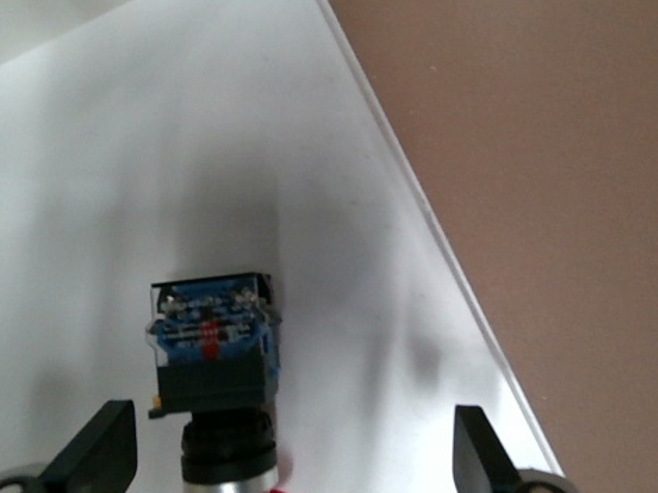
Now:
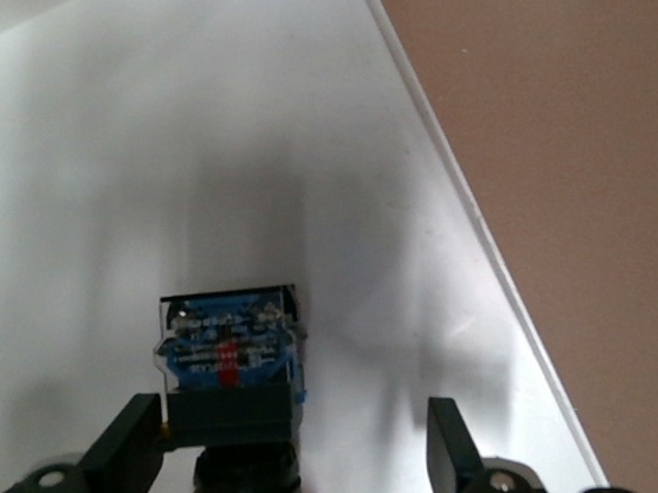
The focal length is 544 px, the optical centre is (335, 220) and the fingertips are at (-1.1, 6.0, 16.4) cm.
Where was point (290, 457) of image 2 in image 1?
[265, 423]
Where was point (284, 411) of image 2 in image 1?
[258, 380]
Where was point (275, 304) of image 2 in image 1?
[250, 288]
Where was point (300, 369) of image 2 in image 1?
[275, 348]
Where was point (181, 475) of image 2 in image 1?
[172, 440]
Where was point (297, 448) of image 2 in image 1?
[273, 417]
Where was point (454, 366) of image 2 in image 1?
[413, 345]
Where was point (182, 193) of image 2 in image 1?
[170, 196]
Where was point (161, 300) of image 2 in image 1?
[152, 286]
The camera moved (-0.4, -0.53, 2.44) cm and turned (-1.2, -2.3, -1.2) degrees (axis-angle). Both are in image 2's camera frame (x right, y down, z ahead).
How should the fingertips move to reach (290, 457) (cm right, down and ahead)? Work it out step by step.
Match in image 1: (265, 423)
Lens distortion: small
With the camera's turn undone = (265, 423) rotated by (1.2, 2.3, 1.2) degrees = (283, 408)
Shift in y = 408 - 457 = -49 px
Pixels from centre = 408 - 220 = 188 px
Depth = (focal length · move down - pixels from centre · move ahead) / shift = (544 · (-0.53) - 188 · 2.44) / (-49) = (-288.32 - 458.72) / (-49) = -747.04 / (-49) = 15.2 cm
Right of the camera = (x - centre x) · depth / focal length = (290 - 335) · 15.2 / 544 = -1.3 cm
Down from the camera = (y - centre y) · depth / focal length = (457 - 220) · 15.2 / 544 = 6.6 cm
From the fingertips = (right, down, depth) - fingertips = (-1.3, 6.6, 15.2) - (-1.1, 6.0, 16.4) = (-0.2, 0.6, -1.2) cm
Between the fingers? yes
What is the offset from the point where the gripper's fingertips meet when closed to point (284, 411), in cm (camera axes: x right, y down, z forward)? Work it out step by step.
Match in image 1: (258, 380)
Lens distortion: small
With the camera's turn undone = (258, 380) rotated by (1.2, 2.3, 1.2) degrees = (277, 366)
Shift in y = 366 - 411 = -45 px
Pixels from centre = 366 - 220 = 146 px
Depth = (focal length · move down - pixels from centre · move ahead) / shift = (544 · (-0.53) - 146 · 2.44) / (-45) = (-288.32 - 356.24) / (-45) = -644.56 / (-45) = 14.3 cm
Right of the camera = (x - centre x) · depth / focal length = (284 - 335) · 14.3 / 544 = -1.3 cm
Down from the camera = (y - centre y) · depth / focal length = (411 - 220) · 14.3 / 544 = 5.0 cm
From the fingertips = (right, down, depth) - fingertips = (-1.3, 5.0, 14.3) - (-1.1, 6.0, 16.4) = (-0.2, -1.0, -2.1) cm
Between the fingers? maybe
